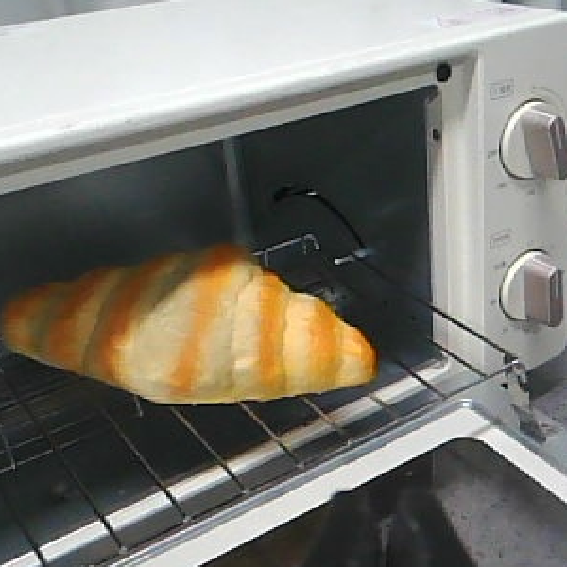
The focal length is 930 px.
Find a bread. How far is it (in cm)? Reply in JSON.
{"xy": [182, 326], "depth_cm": 36.8}
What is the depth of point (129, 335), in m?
0.372
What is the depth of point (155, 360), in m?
0.366
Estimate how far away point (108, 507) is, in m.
0.400
